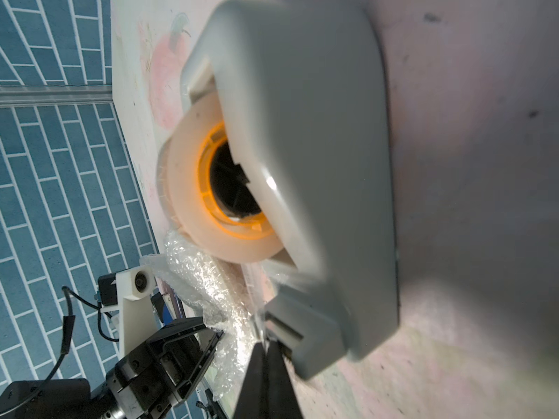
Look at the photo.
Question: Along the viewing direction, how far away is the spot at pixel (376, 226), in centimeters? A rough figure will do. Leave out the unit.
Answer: 8

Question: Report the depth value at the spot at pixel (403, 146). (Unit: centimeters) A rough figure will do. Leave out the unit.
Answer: 8

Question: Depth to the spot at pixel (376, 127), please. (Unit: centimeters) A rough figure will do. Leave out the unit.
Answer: 8

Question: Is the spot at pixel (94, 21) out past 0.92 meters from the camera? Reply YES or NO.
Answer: NO

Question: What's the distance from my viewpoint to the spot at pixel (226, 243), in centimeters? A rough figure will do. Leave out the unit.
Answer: 7

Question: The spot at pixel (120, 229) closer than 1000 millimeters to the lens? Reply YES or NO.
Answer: YES

